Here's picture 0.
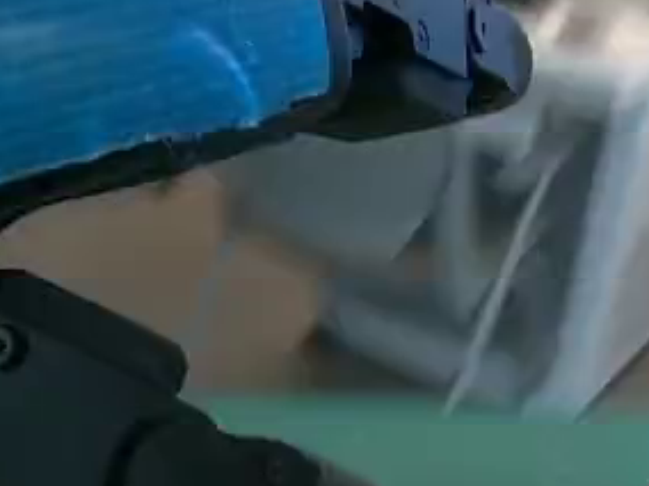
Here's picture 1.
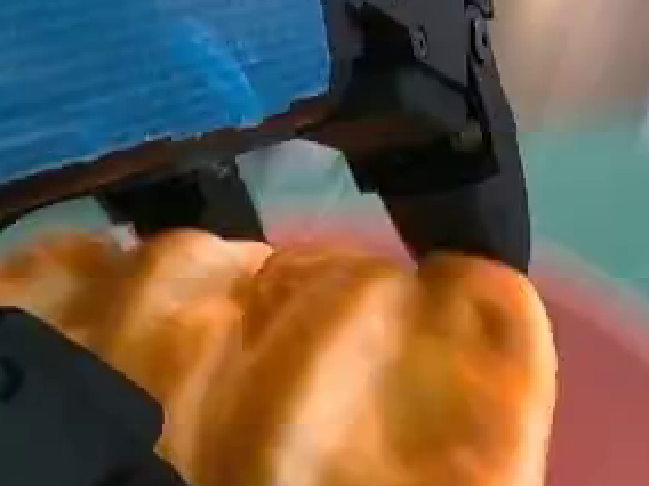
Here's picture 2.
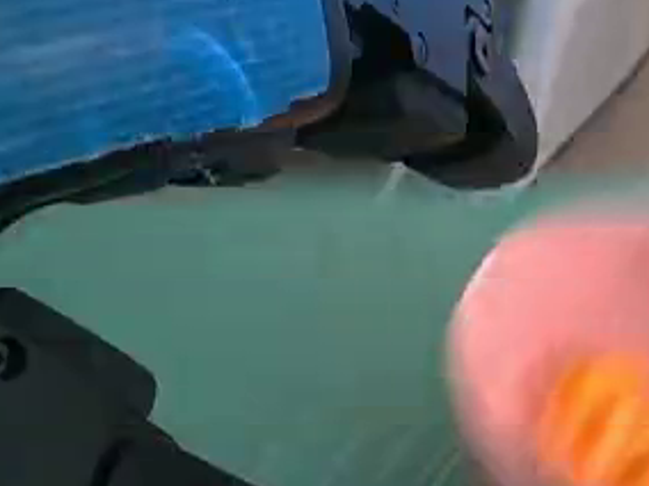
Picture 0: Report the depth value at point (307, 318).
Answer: 1.73 metres.
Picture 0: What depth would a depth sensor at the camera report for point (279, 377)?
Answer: 1.53 metres.
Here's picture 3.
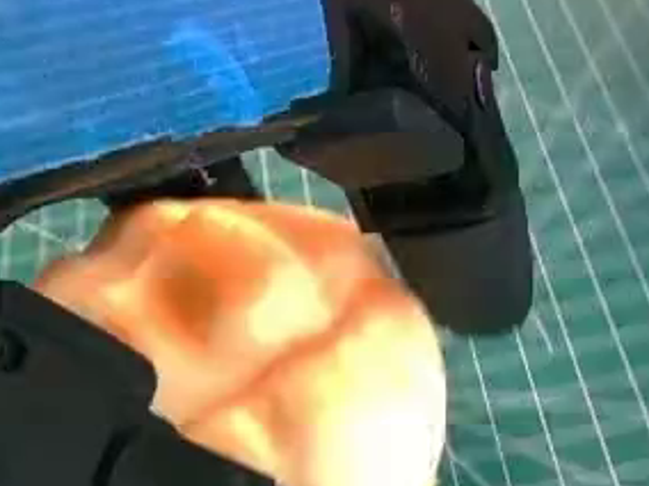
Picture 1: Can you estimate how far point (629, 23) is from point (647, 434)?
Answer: 1.73 metres.
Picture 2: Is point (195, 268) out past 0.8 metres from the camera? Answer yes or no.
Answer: No.
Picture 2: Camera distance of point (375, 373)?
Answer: 0.44 metres.
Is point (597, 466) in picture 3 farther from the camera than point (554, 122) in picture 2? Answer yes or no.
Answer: No.
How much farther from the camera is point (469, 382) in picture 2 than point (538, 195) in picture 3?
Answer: 0.11 metres.
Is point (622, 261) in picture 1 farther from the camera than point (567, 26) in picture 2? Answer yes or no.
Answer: No.
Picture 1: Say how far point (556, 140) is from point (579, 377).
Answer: 0.28 metres.
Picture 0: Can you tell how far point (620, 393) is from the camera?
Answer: 1.47 metres.
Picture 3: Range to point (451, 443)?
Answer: 0.17 metres.
